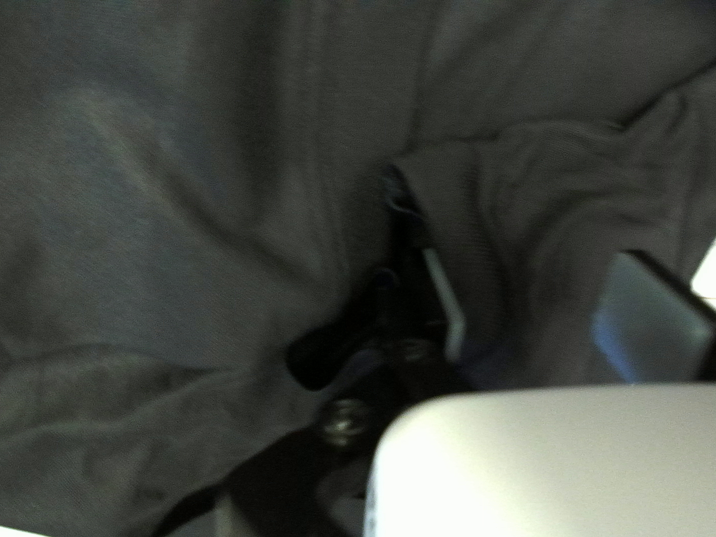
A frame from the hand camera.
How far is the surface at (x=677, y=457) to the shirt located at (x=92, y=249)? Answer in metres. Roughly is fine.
0.15 metres
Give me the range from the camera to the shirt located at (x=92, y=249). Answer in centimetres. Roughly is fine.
15 centimetres
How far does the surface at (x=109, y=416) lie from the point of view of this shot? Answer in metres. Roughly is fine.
0.18 metres
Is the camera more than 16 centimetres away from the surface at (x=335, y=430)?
Nope
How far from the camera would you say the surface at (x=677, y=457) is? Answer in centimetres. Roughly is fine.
7 centimetres
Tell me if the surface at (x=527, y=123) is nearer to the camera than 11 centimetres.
Nope
